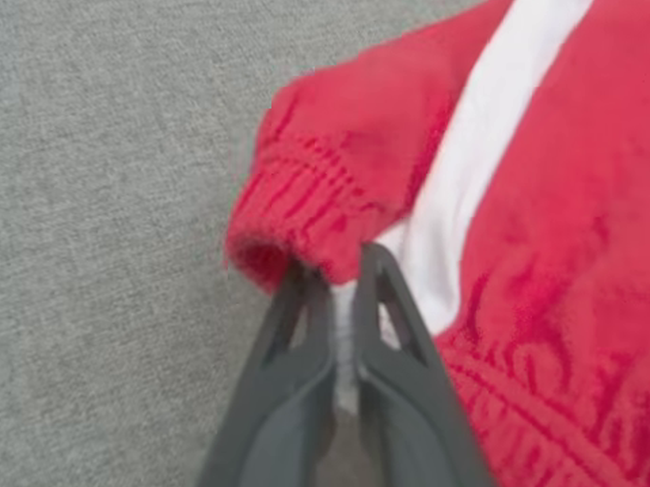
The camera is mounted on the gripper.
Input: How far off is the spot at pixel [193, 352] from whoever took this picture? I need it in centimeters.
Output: The estimated depth of the spot at pixel [193, 352] from the camera is 14.7 cm.
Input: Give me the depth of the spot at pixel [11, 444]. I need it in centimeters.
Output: The distance between the lens and the spot at pixel [11, 444] is 13.2 cm.
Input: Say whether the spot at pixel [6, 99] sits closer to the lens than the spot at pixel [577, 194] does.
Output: No.
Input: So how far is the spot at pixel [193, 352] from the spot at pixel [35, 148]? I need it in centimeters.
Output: The segment joining the spot at pixel [193, 352] and the spot at pixel [35, 148] has a length of 6.8 cm.
